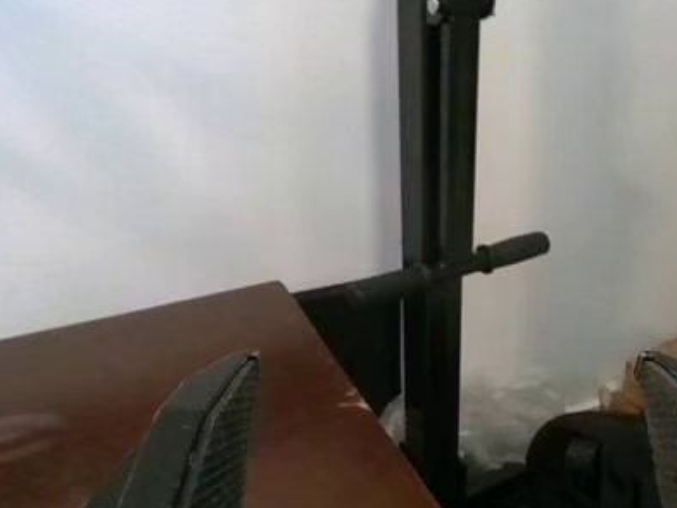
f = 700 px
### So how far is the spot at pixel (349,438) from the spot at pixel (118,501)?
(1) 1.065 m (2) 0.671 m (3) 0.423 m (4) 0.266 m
4

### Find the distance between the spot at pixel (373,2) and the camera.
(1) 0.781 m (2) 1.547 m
1

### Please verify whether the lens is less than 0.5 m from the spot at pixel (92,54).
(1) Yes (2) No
2

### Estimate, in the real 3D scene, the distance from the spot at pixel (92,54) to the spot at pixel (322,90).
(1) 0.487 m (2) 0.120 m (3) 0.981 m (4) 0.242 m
4

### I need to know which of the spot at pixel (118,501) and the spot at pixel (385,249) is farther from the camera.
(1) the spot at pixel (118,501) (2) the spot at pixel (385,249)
2

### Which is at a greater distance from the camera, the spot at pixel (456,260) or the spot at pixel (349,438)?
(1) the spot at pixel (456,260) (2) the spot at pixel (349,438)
1

